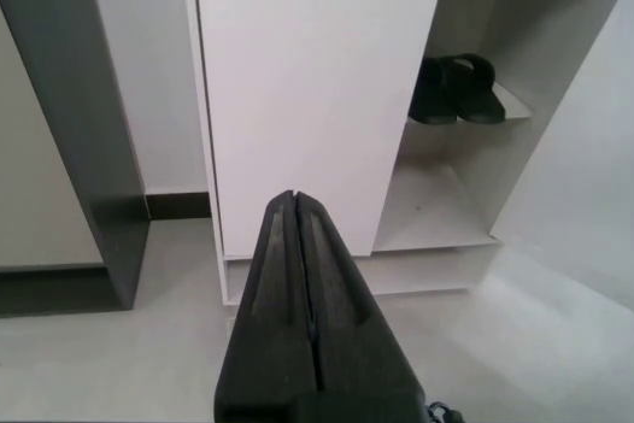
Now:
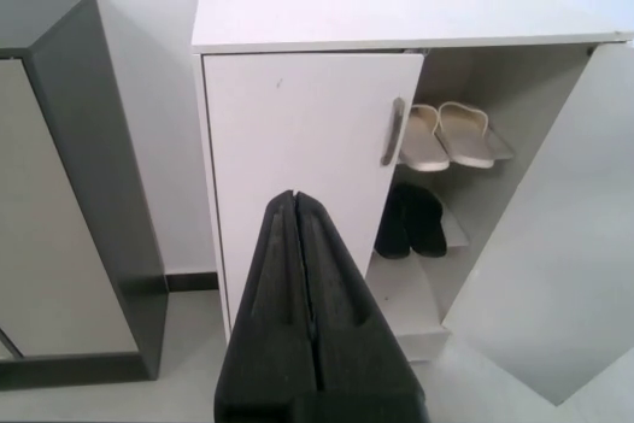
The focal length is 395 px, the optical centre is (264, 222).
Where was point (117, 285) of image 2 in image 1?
[68, 153]
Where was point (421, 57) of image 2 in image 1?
out of view
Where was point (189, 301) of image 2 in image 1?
[175, 228]
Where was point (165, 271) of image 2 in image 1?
[146, 191]
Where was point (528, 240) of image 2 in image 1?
[632, 74]
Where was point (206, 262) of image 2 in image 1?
[196, 181]
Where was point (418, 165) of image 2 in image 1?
out of view
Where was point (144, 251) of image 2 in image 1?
[114, 145]
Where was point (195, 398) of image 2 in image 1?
[179, 331]
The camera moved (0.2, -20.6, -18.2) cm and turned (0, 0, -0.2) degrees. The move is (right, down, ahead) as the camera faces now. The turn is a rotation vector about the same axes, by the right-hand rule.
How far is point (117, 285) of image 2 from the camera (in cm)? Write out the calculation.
Same point in image 1: (68, 153)
Lens distortion: small
With the camera's turn undone = (68, 153) rotated by (0, 0, 0.2) degrees = (68, 152)
Disparity in y = 152 − 285 = -133 px
Pixels from centre = 152 − 222 = -70 px
Depth = (focal length × move down − pixels from centre × move ahead) ÷ disparity = (395 × (-20.6) − (-70) × (-18.2)) ÷ (-133) = (-8137 − 1274) ÷ (-133) = -9411 ÷ (-133) = 70.8 cm
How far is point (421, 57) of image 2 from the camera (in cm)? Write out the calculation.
Same point in image 1: out of view, so can't triangulate
Estimated depth ≈ 45.2 cm
